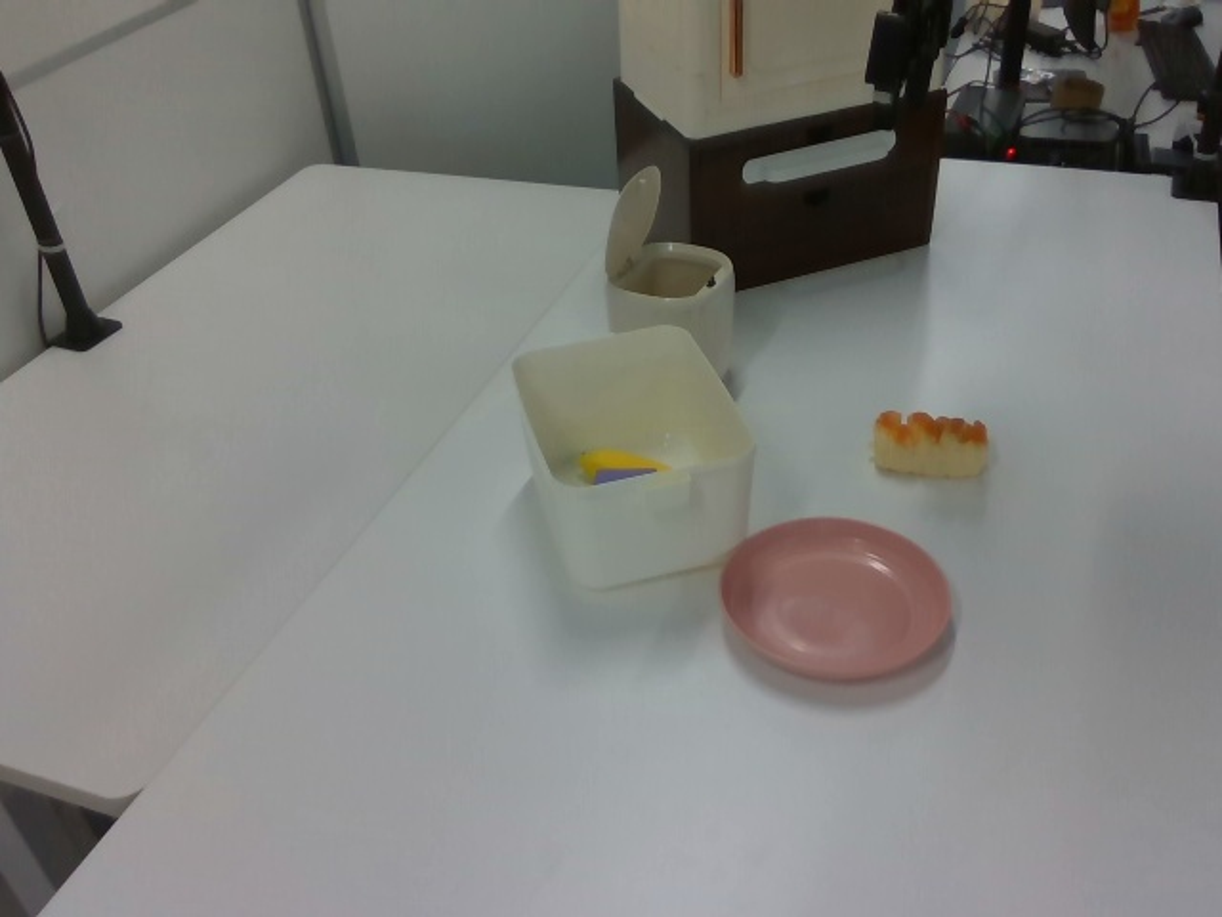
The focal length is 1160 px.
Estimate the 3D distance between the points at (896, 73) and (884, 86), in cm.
1.4
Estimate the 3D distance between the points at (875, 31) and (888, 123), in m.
0.087
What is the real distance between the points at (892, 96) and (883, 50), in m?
0.050
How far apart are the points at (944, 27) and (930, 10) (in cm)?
5.8
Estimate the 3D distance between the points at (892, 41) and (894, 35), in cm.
0.5
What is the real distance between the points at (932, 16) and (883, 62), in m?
0.064
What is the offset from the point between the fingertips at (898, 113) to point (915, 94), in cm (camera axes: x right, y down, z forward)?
2.3, -2.6, 2.7
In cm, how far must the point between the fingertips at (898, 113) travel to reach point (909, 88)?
4.5
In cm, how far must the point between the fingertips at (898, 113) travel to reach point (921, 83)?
4.7
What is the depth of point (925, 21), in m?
1.020
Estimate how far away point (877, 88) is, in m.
1.031
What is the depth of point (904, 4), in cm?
100.3
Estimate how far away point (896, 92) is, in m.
1.033
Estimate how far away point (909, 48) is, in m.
1.032
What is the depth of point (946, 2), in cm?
107.6
